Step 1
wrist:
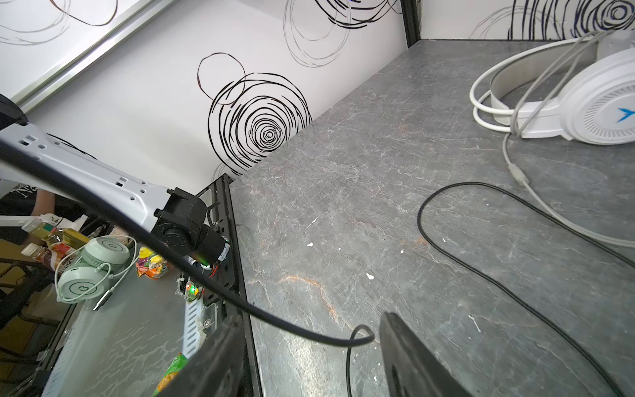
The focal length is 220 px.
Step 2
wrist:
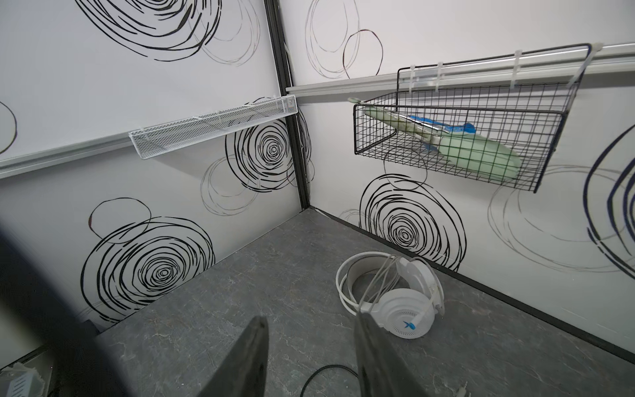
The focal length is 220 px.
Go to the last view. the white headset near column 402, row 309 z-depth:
39 cm
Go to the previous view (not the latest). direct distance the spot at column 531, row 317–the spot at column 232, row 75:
70 cm
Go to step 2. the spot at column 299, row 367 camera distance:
41 cm
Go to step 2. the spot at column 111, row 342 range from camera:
51 cm
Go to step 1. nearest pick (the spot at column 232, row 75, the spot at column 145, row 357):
the spot at column 145, row 357
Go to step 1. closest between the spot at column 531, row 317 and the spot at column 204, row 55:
the spot at column 531, row 317
